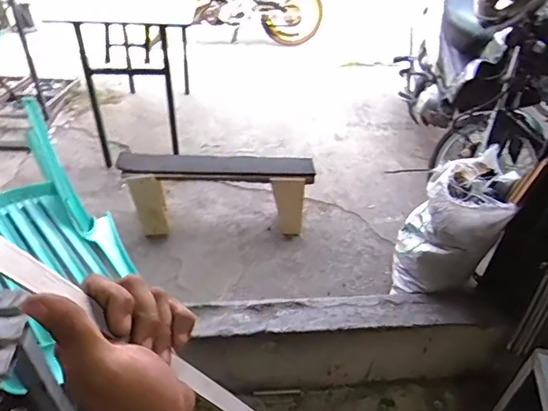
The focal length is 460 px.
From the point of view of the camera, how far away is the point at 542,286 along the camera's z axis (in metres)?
1.262

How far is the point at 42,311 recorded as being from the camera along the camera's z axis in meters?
0.291

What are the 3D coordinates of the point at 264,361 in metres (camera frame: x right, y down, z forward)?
(-0.032, 0.540, 1.599)

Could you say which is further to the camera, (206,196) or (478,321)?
(206,196)

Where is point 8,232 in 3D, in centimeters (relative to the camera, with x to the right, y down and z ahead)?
(-86.8, 9.0, 155.1)

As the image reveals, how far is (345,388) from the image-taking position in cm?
166.3

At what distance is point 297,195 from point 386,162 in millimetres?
637

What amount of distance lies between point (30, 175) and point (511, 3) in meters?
2.342

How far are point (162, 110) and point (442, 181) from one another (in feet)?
5.660

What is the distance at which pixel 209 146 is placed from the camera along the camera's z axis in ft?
8.385

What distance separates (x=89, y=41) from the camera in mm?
2062

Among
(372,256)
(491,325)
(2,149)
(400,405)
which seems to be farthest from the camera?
(2,149)

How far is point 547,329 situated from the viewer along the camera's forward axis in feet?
4.496

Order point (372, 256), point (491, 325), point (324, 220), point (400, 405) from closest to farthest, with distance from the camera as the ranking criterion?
point (491, 325)
point (400, 405)
point (372, 256)
point (324, 220)

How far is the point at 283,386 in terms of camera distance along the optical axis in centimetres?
168.0

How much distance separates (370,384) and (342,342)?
243mm

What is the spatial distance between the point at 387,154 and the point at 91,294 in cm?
218.3

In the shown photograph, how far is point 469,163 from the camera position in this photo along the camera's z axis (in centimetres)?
147.9

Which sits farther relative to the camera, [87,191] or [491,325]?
[87,191]

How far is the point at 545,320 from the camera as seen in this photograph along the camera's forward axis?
1.345 m

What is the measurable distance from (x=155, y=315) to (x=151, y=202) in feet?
5.265

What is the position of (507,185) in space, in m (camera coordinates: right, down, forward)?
(0.713, -0.060, 1.401)

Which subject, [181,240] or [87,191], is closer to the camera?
[181,240]
